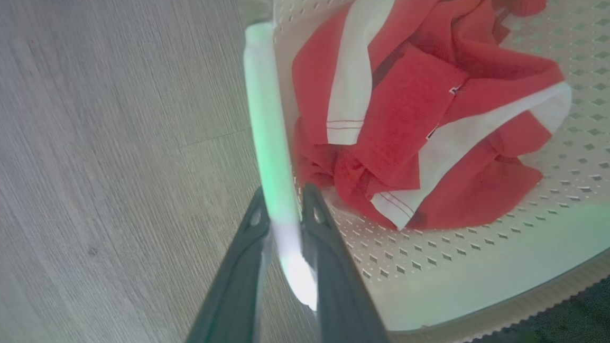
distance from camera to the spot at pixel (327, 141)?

7.4in

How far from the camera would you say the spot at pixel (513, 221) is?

8.1in

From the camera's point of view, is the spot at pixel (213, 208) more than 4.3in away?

yes

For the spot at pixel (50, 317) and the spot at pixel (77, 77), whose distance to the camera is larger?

the spot at pixel (50, 317)

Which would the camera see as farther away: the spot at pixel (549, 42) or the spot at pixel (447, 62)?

the spot at pixel (549, 42)

